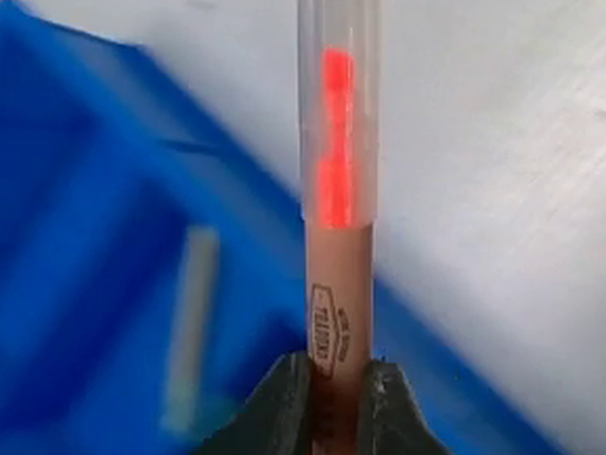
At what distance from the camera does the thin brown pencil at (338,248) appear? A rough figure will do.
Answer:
Roughly 13 cm.
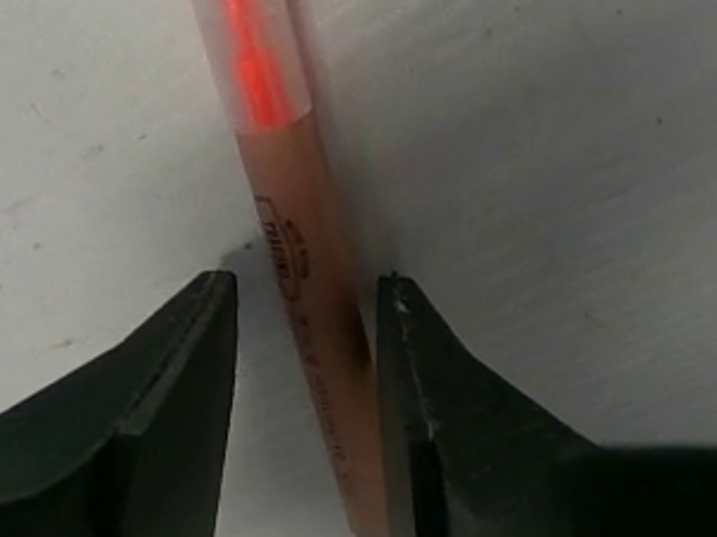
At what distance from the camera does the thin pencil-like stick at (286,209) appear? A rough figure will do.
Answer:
Roughly 14 cm.
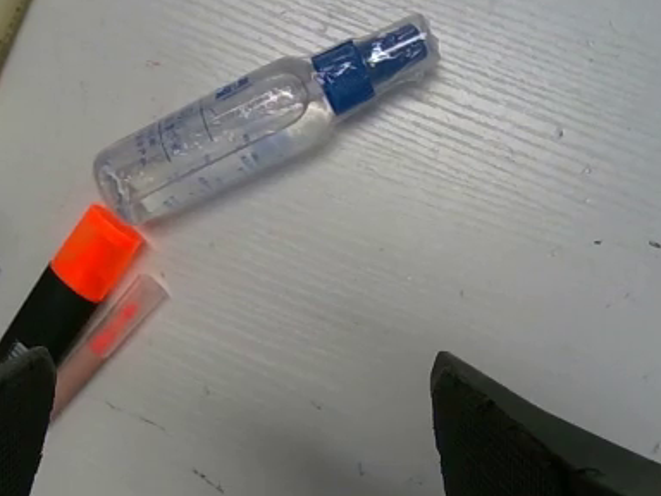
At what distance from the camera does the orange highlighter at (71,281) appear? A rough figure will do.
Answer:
Roughly 27 cm.
